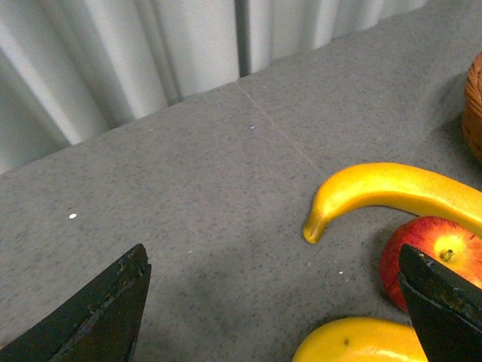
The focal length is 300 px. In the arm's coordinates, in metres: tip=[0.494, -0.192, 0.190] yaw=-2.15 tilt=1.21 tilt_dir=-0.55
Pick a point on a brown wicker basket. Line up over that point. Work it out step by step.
Brown wicker basket: at (472, 112)
Going straight down, the gripper lands at: (263, 349)
Gap right in the picture: about 0.209 m
Gap up in the picture: about 0.190 m
Picture right, in the arm's axes = (cos(yaw), sin(yaw)) = (cos(-2.15), sin(-2.15)) = (-0.547, -0.837)
Picture up, in the arm's axes = (-sin(yaw), cos(yaw)) = (0.837, -0.547)
Move = gap right * picture right + gap up * picture up = 0.209 * (-0.547, -0.837) + 0.190 * (0.837, -0.547) = (0.045, -0.279) m
Goal = tip + move = (0.494, -0.192) + (0.045, -0.279) = (0.539, -0.471) m
Distance to move = sqrt(0.045^2 + (-0.279)^2) = 0.283 m
Lined up before the move (within 0.02 m)? 0.283 >= 0.02, so no
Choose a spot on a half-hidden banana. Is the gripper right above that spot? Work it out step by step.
Half-hidden banana: at (354, 338)
Going straight down, the gripper lands at: (263, 349)
Gap right in the picture: about 0.060 m
Gap up in the picture: about -0.002 m
Picture right, in the arm's axes = (cos(yaw), sin(yaw)) = (cos(-2.15), sin(-2.15)) = (-0.547, -0.837)
Picture up, in the arm's axes = (-sin(yaw), cos(yaw)) = (0.837, -0.547)
Move = gap right * picture right + gap up * picture up = 0.060 * (-0.547, -0.837) + (-0.002) * (0.837, -0.547) = (-0.034, -0.049) m
Goal = tip + move = (0.494, -0.192) + (-0.034, -0.049) = (0.460, -0.241) m
Distance to move = sqrt((-0.034)^2 + (-0.049)^2) = 0.060 m
Lined up (within 0.02 m)? 0.060 >= 0.02, so no
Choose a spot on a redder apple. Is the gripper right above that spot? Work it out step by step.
Redder apple: at (435, 235)
Going straight down, the gripper lands at: (263, 349)
Gap right in the picture: about 0.121 m
Gap up in the picture: about 0.056 m
Picture right, in the arm's axes = (cos(yaw), sin(yaw)) = (cos(-2.15), sin(-2.15)) = (-0.547, -0.837)
Picture up, in the arm's axes = (-sin(yaw), cos(yaw)) = (0.837, -0.547)
Move = gap right * picture right + gap up * picture up = 0.121 * (-0.547, -0.837) + 0.056 * (0.837, -0.547) = (-0.019, -0.132) m
Goal = tip + move = (0.494, -0.192) + (-0.019, -0.132) = (0.475, -0.324) m
Distance to move = sqrt((-0.019)^2 + (-0.132)^2) = 0.133 m
Lined up (within 0.02 m)? 0.133 >= 0.02, so no
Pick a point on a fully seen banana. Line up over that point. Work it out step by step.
Fully seen banana: at (419, 191)
Going straight down, the gripper lands at: (263, 349)
Gap right in the picture: about 0.142 m
Gap up in the picture: about 0.116 m
Picture right, in the arm's axes = (cos(yaw), sin(yaw)) = (cos(-2.15), sin(-2.15)) = (-0.547, -0.837)
Picture up, in the arm's axes = (-sin(yaw), cos(yaw)) = (0.837, -0.547)
Move = gap right * picture right + gap up * picture up = 0.142 * (-0.547, -0.837) + 0.116 * (0.837, -0.547) = (0.019, -0.182) m
Goal = tip + move = (0.494, -0.192) + (0.019, -0.182) = (0.513, -0.374) m
Distance to move = sqrt(0.019^2 + (-0.182)^2) = 0.183 m
Lined up before the move (within 0.02 m)? 0.183 >= 0.02, so no
